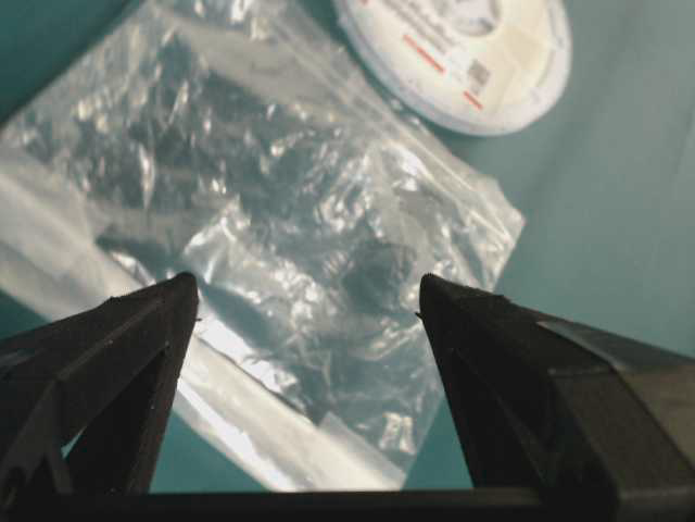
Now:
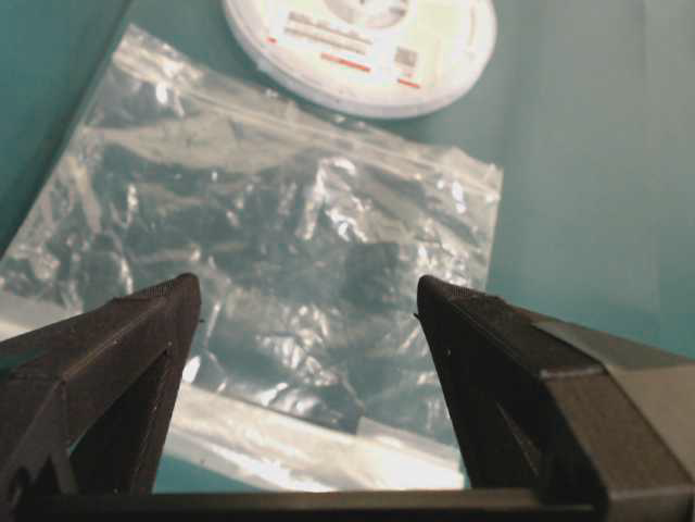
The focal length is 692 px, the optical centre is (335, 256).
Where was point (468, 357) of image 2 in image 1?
on the gripper
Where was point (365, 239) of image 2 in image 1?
[384, 236]
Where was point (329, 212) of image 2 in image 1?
[358, 195]
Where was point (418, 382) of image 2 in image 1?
[387, 395]
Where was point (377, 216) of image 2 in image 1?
[402, 217]
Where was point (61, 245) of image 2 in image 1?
[89, 118]
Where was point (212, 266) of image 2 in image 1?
[234, 205]
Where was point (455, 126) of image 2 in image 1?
[498, 159]
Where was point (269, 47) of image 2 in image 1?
[358, 6]
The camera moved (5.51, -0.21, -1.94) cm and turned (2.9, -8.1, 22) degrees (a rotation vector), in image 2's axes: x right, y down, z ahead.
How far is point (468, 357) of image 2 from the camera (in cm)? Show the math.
Match in image 1: it moves with the camera, so can't triangulate
Estimated depth ≈ 11.8 cm
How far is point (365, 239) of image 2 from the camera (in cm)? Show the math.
Match in image 1: (384, 236)
Lens distortion: small
Without the rotation = (384, 236) rotated by (-2.9, 8.1, -22) degrees = (477, 234)
Parallax in x = 477 - 365 = 112 px
Pixels from centre = 477 - 335 = 142 px
Depth = (focal length × move right - pixels from centre × move ahead) / parallax = (692 × 5.51 - 142 × (-1.94)) / 112 = (3812.92 - (-275.48)) / 112 = 4088.4 / 112 = 36.5 cm
